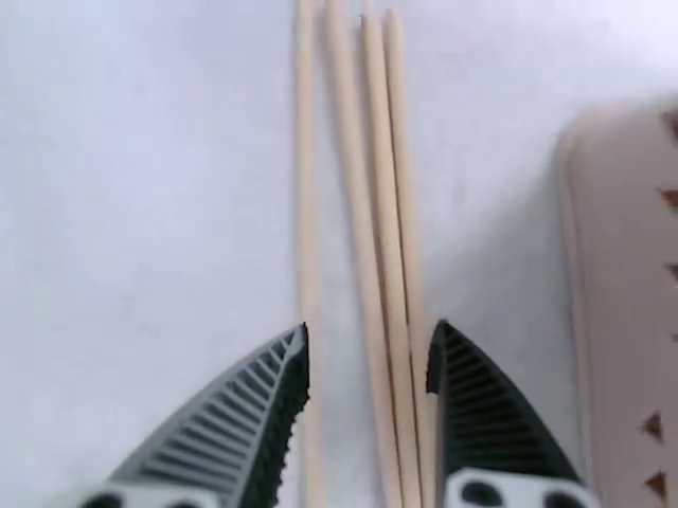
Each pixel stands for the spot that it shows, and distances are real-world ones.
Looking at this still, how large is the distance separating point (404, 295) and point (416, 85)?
6.6 centimetres

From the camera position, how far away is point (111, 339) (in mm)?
159

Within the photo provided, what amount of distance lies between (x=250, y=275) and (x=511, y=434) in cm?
9.5

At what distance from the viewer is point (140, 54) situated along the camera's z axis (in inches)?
6.08

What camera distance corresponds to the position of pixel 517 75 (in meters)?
0.149

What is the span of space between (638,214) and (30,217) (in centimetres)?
17.9

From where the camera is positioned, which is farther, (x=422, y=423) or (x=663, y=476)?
(x=422, y=423)

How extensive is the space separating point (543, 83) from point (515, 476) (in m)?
0.118

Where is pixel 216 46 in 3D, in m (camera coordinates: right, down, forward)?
(-0.039, -0.066, 0.153)

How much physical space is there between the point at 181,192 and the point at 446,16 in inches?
3.94

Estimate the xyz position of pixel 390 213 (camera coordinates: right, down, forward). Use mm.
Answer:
(16, -13, 150)

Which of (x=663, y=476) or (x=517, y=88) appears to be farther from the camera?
(x=517, y=88)

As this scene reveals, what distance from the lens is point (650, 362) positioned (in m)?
0.115

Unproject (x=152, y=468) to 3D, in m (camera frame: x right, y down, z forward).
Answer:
(-0.032, 0.036, 0.082)

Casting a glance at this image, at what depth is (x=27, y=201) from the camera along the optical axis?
15.8 cm

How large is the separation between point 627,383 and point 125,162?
16.2 cm

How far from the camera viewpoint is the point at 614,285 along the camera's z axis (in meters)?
0.129

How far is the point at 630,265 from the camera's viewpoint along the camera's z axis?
0.394 feet

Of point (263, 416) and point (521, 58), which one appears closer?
point (263, 416)

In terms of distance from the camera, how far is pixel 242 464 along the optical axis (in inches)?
3.30

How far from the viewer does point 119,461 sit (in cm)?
16.1
